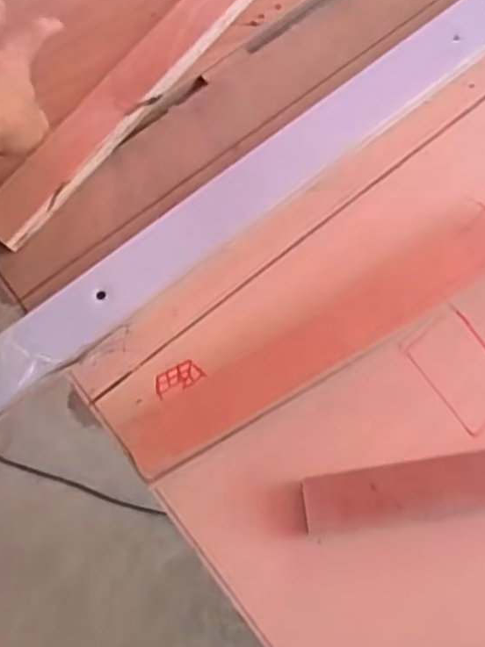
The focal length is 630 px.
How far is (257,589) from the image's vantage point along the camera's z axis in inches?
18.57

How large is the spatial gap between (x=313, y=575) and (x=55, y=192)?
0.395 meters

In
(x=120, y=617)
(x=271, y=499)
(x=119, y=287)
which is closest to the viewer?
(x=271, y=499)

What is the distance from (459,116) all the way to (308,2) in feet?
0.671

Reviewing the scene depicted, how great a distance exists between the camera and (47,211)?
0.597 m

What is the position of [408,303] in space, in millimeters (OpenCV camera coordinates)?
(132, -16, 483)

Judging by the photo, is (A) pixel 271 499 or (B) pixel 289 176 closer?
(A) pixel 271 499

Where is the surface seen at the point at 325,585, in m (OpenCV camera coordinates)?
(0.064, 0.196, 0.464)

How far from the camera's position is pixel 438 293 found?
1.566 ft

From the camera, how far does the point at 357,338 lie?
0.490 meters

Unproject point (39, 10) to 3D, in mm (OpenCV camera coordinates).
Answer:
(-196, -312, 678)

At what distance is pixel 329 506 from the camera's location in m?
0.457

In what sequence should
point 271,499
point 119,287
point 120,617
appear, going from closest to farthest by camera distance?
point 271,499, point 119,287, point 120,617

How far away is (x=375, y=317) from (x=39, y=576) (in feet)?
3.502

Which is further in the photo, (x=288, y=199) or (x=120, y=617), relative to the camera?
(x=120, y=617)

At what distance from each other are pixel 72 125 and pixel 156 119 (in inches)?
2.92

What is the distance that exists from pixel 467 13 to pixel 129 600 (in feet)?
3.843

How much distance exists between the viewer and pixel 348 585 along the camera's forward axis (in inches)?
18.15

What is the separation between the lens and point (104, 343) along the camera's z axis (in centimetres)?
55.4

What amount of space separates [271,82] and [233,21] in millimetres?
81

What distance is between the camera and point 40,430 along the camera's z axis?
140.3cm

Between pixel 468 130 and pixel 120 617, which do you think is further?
pixel 120 617

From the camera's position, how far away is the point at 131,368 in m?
0.546
